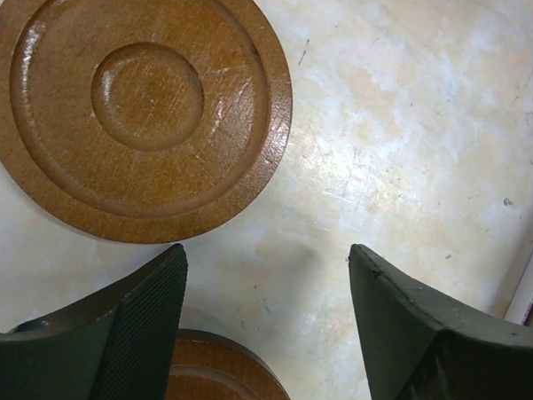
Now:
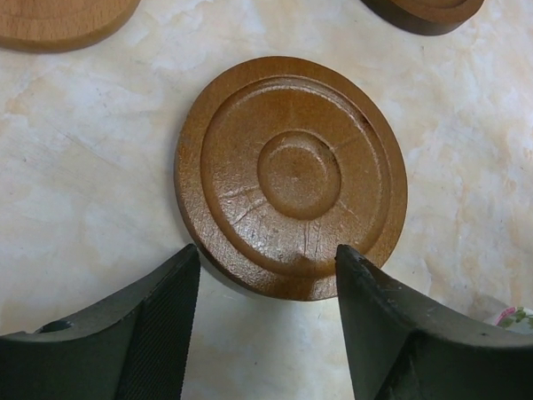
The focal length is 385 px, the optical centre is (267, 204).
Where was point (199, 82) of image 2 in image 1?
out of view
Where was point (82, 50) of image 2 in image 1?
out of view
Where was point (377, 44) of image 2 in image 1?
out of view
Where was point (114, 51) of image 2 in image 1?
out of view
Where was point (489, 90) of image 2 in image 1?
out of view
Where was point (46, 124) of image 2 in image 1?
out of view
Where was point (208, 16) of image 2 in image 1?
out of view
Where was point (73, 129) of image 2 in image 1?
out of view
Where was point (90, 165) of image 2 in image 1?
out of view
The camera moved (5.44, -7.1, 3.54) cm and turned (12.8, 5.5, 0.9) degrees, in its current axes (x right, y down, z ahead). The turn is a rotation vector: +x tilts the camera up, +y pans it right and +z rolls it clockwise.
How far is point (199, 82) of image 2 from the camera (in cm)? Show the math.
Same point in image 1: out of view, so can't triangulate
Estimated depth: about 17.1 cm
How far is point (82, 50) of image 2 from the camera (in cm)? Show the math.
Same point in image 1: out of view, so can't triangulate
Estimated depth: about 15.6 cm
